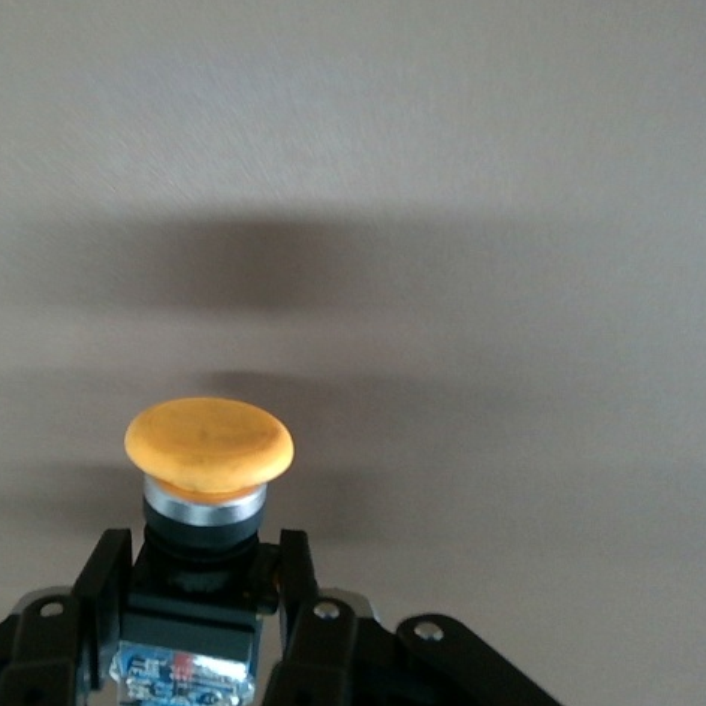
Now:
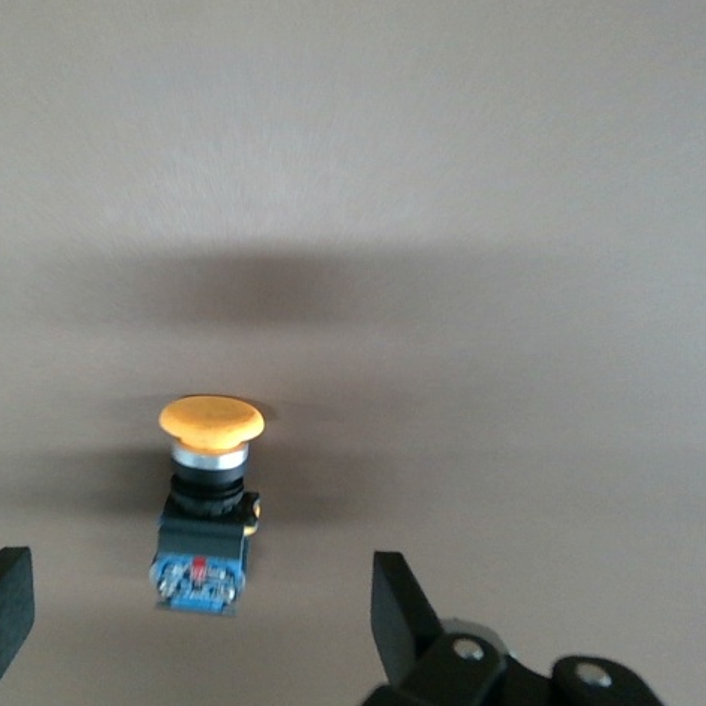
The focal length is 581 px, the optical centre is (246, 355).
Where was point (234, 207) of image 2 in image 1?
[270, 156]
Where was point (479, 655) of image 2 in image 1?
on the gripper
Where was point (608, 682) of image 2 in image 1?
on the gripper
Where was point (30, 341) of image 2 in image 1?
[15, 318]
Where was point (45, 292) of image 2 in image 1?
[34, 258]
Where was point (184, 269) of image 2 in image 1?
[206, 234]
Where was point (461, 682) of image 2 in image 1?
on the gripper
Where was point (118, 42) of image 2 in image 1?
out of view
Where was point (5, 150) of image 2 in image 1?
out of view
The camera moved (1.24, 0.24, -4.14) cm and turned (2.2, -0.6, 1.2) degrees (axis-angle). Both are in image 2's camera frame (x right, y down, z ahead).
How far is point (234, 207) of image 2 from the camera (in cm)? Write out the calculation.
In image 1: (270, 156)
Lens distortion: small
With the camera's turn undone = (270, 156) rotated by (-2.2, 0.6, -1.2) degrees = (272, 180)
Disparity in x = 272 - 234 = 38 px
Pixels from centre = 272 - 246 = 26 px
Depth = (focal length × move right - pixels from centre × move ahead) / disparity = (581 × 1.24 - 26 × (-4.14)) / 38 = (720.44 - (-107.64)) / 38 = 828.08 / 38 = 21.8 cm
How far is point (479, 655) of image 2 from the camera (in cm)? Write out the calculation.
In image 1: it moves with the camera, so can't triangulate
Estimated depth ≈ 10.2 cm
